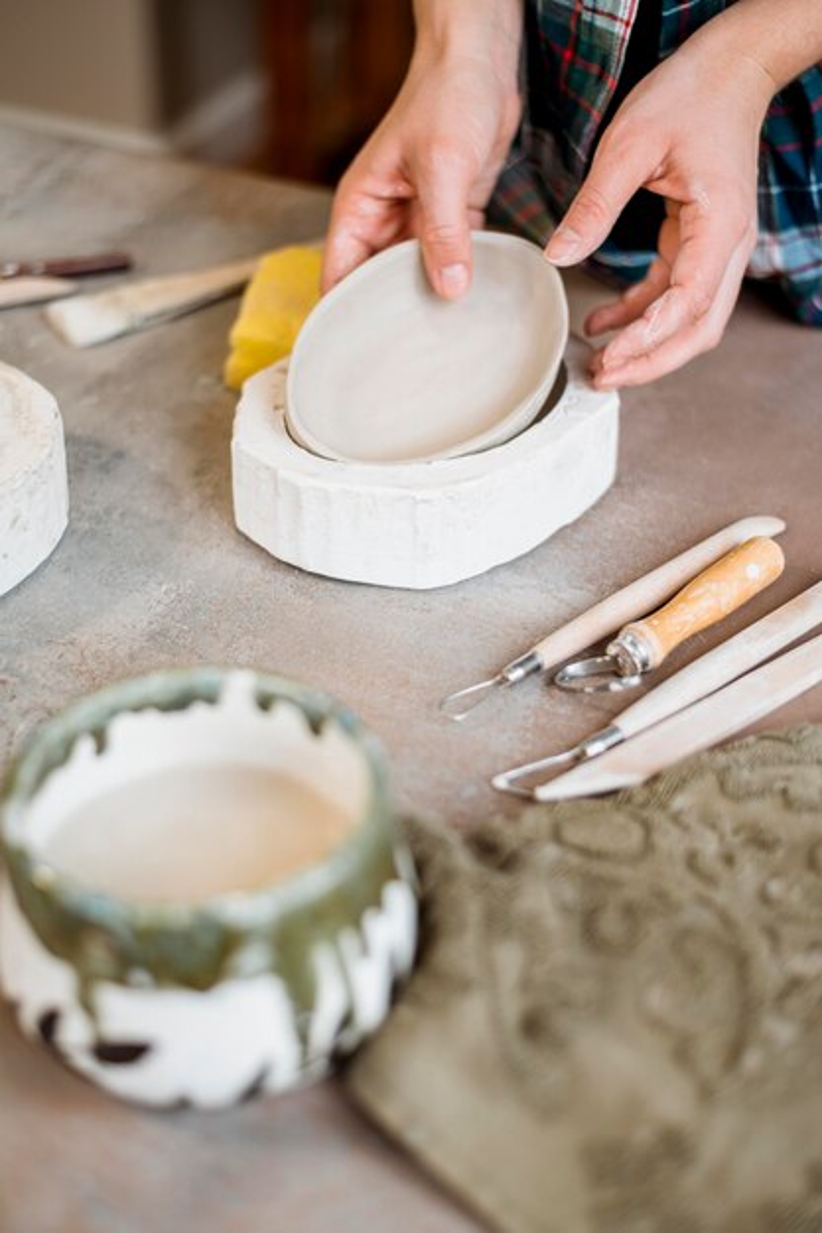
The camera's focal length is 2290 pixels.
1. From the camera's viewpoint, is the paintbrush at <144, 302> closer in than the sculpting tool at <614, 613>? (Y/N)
N
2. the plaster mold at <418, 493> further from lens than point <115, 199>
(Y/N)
N
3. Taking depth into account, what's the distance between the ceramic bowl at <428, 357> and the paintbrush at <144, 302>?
around 22 cm
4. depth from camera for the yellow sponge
around 116 cm
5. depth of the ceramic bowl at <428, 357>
around 109 cm
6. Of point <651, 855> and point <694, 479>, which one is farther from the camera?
point <694, 479>
